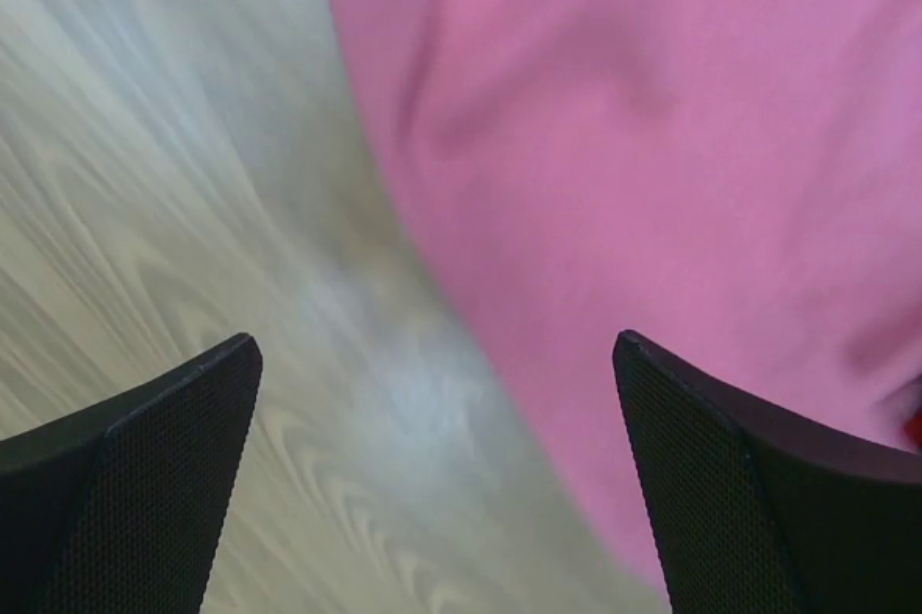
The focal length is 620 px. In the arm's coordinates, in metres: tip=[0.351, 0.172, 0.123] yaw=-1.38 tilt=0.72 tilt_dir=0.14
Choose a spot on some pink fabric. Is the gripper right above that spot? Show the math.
Pink fabric: at (657, 108)
Spot straight below the gripper: (431, 279)
Offset right in the picture ≈ 0.086 m
Offset up in the picture ≈ 0.064 m
Picture right, in the arm's axes = (cos(yaw), sin(yaw)) = (cos(-1.38), sin(-1.38)) = (0.190, -0.982)
Picture up, in the arm's axes = (-sin(yaw), cos(yaw)) = (0.982, 0.190)
Move = offset right × picture right + offset up × picture up = 0.086 × (0.190, -0.982) + 0.064 × (0.982, 0.190) = (0.079, -0.072) m
New position = tip + move = (0.351, 0.172) + (0.079, -0.072) = (0.430, 0.100) m
Length of the move = √(0.079² + (-0.072)²) = 0.107 m
Lined up (within 0.02 m)? 0.107 ≥ 0.02, so no
